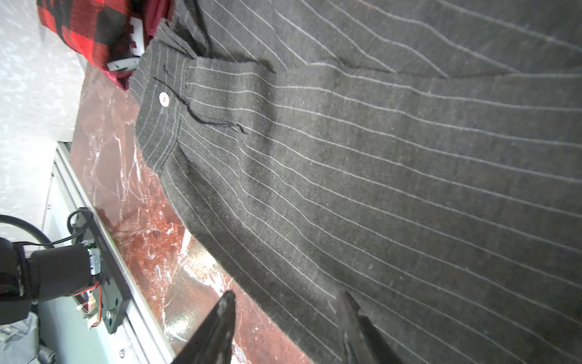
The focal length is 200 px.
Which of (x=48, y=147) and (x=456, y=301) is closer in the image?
(x=456, y=301)

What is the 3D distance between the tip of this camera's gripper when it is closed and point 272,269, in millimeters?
46

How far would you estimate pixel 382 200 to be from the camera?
0.359 feet

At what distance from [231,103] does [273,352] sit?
0.577 feet

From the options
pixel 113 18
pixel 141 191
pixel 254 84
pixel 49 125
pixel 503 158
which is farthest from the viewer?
pixel 49 125

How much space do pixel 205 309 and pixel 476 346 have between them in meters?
0.194

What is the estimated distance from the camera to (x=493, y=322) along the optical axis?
8.6 cm

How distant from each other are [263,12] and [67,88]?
1.742 ft

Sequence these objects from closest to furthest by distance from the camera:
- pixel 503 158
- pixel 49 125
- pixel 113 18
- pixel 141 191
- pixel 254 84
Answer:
pixel 503 158 → pixel 254 84 → pixel 113 18 → pixel 141 191 → pixel 49 125

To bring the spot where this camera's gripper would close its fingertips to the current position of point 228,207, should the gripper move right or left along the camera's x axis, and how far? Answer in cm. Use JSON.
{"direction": "left", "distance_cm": 4.3}

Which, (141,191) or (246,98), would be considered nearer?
(246,98)

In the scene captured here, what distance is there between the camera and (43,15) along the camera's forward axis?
30.2 centimetres

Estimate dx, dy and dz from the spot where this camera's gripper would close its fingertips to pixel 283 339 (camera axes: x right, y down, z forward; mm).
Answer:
(1, 54, 53)

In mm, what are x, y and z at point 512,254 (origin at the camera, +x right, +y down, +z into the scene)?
(95, 27, 84)

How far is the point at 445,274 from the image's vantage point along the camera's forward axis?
95mm

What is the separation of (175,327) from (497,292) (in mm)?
262

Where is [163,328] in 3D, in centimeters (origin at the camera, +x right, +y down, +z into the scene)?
(-13.3, 15.1, 22.8)

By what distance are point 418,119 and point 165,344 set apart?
11.96 inches

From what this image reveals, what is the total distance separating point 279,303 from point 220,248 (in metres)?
0.056

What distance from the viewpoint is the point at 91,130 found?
35.3 centimetres

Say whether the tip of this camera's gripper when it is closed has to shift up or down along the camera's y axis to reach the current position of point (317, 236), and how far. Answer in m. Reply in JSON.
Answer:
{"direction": "up", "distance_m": 0.020}

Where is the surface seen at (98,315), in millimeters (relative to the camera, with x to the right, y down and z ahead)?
(-261, 175, 289)

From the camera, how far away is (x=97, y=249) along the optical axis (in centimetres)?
29.8

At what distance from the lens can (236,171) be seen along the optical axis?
0.513 ft

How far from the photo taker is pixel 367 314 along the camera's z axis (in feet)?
0.360

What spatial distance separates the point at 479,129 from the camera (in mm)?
88

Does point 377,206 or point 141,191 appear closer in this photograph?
point 377,206
